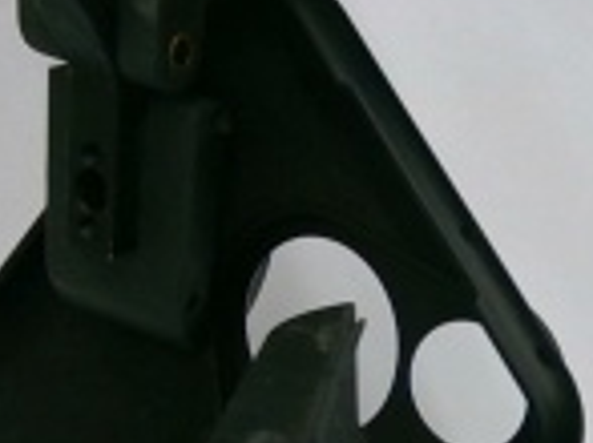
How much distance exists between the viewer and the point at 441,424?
27.7 cm

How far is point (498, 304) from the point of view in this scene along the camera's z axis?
10.0cm

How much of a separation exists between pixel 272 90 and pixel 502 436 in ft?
0.659

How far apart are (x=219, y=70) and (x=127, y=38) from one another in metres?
0.013

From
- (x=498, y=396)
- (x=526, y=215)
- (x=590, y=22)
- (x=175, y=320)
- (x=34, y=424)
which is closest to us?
(x=175, y=320)

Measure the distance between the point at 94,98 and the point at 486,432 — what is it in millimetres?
205

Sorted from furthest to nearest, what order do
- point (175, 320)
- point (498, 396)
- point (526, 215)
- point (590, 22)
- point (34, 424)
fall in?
point (590, 22) → point (526, 215) → point (498, 396) → point (34, 424) → point (175, 320)

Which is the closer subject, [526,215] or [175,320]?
[175,320]

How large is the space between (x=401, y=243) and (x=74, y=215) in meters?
0.044

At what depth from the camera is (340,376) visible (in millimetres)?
96

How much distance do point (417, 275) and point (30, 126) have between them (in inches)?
8.88

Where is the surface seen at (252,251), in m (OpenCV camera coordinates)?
(-0.005, 0.004, 0.121)

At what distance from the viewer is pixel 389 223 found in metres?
0.108

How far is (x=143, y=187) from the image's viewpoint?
0.392 feet

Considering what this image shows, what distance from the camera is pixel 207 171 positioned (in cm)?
11.7

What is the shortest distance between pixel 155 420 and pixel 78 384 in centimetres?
1.6

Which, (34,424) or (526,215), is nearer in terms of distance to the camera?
(34,424)

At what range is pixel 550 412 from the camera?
3.75 inches

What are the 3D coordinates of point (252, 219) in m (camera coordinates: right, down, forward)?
(-0.005, 0.000, 0.119)

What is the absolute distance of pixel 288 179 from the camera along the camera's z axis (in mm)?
115

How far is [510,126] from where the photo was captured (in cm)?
37.9

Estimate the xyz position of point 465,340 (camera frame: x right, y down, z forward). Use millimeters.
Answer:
(60, 42, 302)
